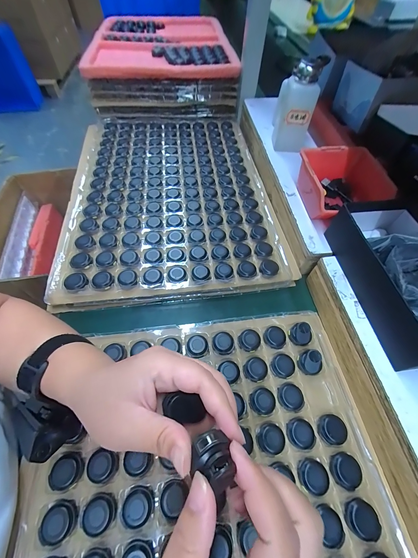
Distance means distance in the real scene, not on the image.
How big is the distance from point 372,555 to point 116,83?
88.5 centimetres

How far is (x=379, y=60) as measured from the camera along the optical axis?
396 mm

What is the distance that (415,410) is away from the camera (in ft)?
0.746

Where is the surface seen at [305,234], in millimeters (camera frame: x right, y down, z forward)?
(149, -69, 350)

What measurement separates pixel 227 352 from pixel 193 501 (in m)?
0.189

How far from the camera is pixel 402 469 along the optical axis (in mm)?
226

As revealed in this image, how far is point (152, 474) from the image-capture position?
0.773ft

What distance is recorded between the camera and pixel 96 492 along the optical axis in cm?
22.5

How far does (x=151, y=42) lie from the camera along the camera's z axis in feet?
2.071

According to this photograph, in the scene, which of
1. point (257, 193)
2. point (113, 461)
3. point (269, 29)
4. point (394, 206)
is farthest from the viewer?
point (269, 29)

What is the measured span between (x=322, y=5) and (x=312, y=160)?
1.253m

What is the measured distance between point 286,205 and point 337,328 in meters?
0.214

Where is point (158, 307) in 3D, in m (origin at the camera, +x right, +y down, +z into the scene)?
(-0.078, 0.045, 0.350)

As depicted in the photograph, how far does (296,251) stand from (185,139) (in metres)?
0.389

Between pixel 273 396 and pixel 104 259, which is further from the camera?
pixel 104 259

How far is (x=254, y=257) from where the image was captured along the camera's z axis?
0.369m

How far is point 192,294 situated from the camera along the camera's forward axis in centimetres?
34.4

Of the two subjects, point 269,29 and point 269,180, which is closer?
point 269,180

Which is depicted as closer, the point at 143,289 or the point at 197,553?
the point at 197,553

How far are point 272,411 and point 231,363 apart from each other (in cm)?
7.2

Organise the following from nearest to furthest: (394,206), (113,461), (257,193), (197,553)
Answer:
(197,553), (113,461), (394,206), (257,193)

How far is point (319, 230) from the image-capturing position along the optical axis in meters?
0.354

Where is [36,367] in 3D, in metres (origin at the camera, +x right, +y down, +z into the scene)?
(-0.162, 0.083, 0.212)
